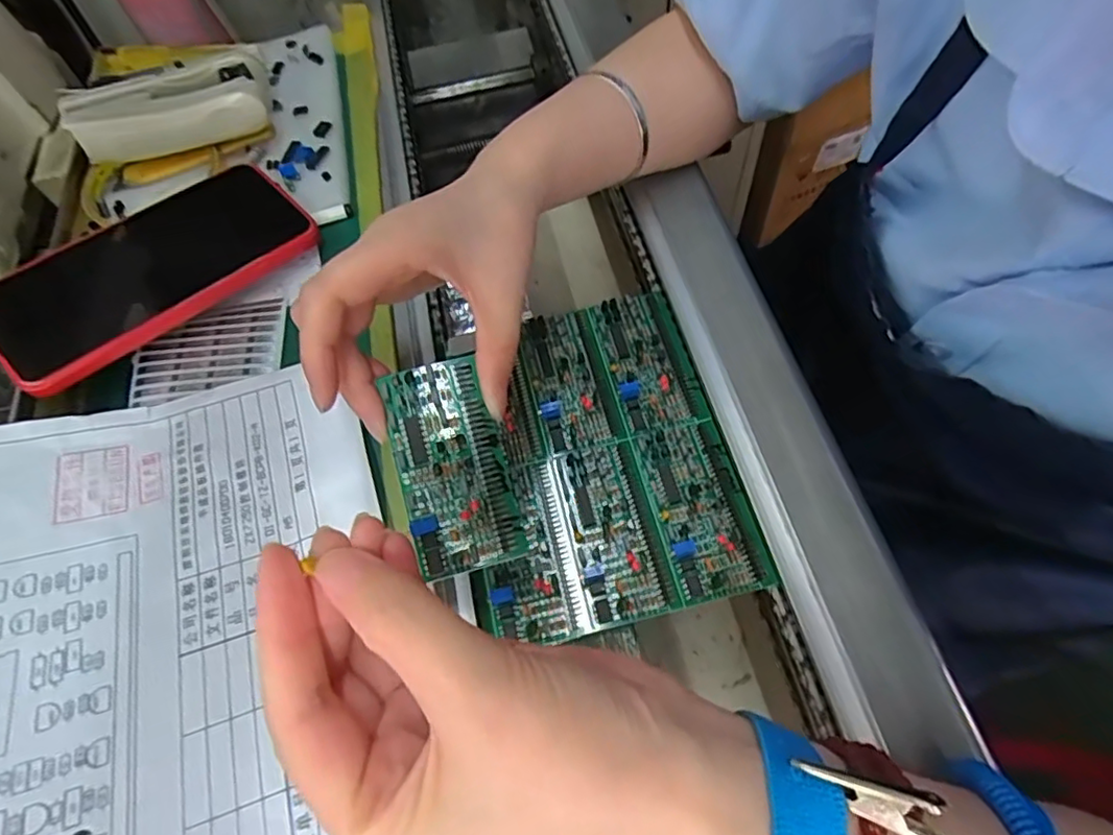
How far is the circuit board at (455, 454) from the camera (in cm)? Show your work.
Endpoints: (427, 364), (478, 568)
Real size ≈ 8.3 cm
Size in the image = √((478 - 427)² + (568 - 364)²) = 210 px
Focal length ≈ 620 px
Distance from the camera = focal length · real size / size in the image = 620 · 8.3 / 210 = 24.5 cm
